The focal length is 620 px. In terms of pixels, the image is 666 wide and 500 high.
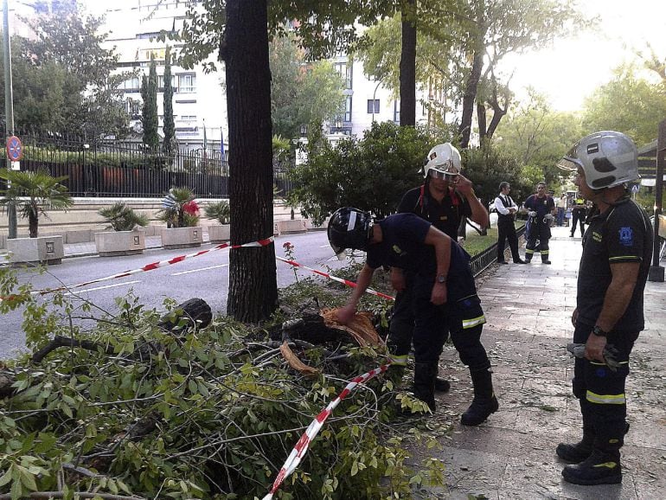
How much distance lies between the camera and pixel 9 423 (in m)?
2.33

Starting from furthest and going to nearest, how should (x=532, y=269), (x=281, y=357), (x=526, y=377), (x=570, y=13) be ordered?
(x=570, y=13), (x=532, y=269), (x=526, y=377), (x=281, y=357)

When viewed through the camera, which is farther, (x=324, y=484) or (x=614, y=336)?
(x=614, y=336)

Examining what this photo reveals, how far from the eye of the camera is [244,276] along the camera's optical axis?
612 centimetres

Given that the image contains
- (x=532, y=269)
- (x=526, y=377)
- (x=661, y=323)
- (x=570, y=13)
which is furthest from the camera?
(x=570, y=13)

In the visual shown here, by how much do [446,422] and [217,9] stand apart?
6.14 m

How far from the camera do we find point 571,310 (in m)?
8.70

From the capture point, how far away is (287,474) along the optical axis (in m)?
2.54

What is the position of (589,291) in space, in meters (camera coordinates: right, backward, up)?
(1.40, -3.40, -0.23)

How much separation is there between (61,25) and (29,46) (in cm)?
235

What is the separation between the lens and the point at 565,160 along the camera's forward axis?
3.77m

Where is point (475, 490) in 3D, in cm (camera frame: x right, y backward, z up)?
(74, -323, -125)

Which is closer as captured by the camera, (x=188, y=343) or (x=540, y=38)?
(x=188, y=343)

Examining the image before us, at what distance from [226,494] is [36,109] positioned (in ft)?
116

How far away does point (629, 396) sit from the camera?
15.7ft

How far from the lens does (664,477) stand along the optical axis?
134 inches

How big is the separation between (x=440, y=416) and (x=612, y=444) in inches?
49.8

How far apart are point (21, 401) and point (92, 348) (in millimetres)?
660

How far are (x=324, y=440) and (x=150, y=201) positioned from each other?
22.1m

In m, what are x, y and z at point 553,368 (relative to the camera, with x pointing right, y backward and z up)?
(1.98, -5.58, -1.06)

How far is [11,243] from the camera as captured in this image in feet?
46.0

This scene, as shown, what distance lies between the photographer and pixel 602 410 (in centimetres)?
334
